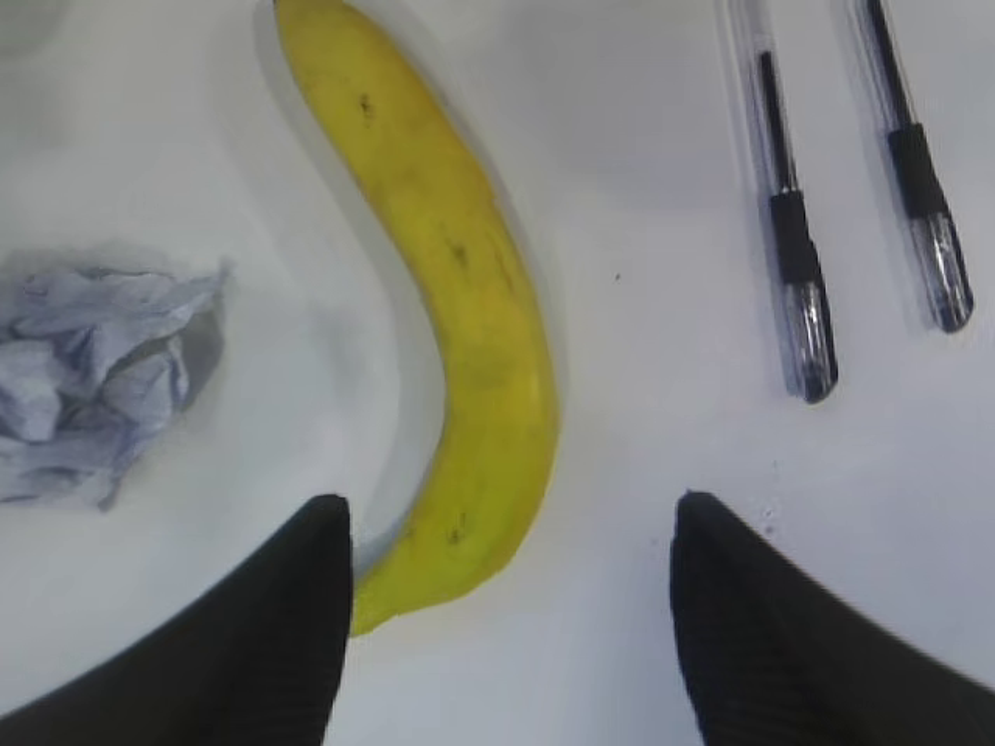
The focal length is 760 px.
What is the forward (approach-axis) distance from the jaw tips to the banana at pixel (467,297) (inches)?
Answer: Approximately 3.9 inches.
Which side would I find the paper at pixel (94,373) on relative to my fingers, left or right?
Answer: Left.
With respect to the gripper, is the banana at pixel (467,297) located on the left or on the right?
Answer: Left.
How far should the fingers shift up or down, in the wrist frame, to be in line with the banana at pixel (467,297) (inches)?
Answer: 0.4 inches up.
Along the approach vector, what's the offset from the TCP to the paper at pixel (94,373) (inches)?
Answer: Approximately 3.8 inches.
